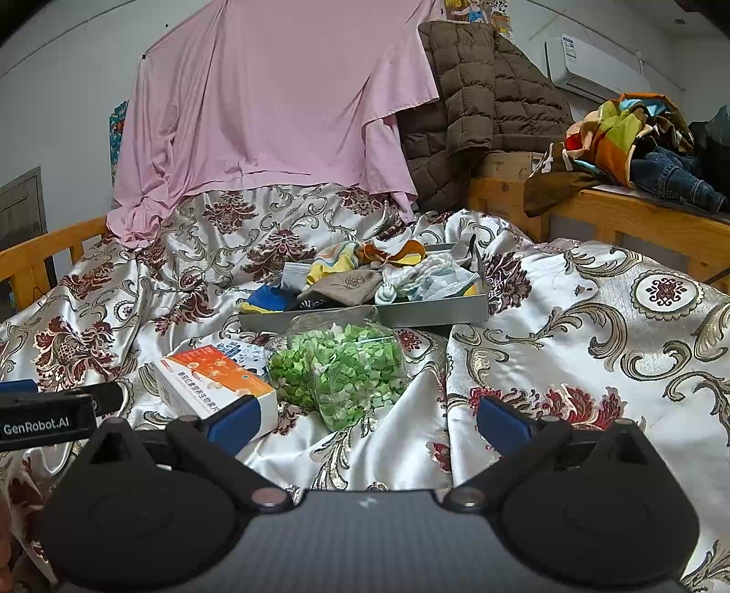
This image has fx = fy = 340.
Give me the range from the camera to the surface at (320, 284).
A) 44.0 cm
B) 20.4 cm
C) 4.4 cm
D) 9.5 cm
A) 44.0 cm
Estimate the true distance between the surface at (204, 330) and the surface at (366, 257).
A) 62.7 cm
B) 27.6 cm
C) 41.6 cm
B) 27.6 cm
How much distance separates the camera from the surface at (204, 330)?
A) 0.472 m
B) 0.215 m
A) 0.472 m
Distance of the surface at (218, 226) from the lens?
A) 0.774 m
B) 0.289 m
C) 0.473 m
A) 0.774 m
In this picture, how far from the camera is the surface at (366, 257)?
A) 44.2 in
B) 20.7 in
B) 20.7 in
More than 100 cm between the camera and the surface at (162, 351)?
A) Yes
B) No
B) No
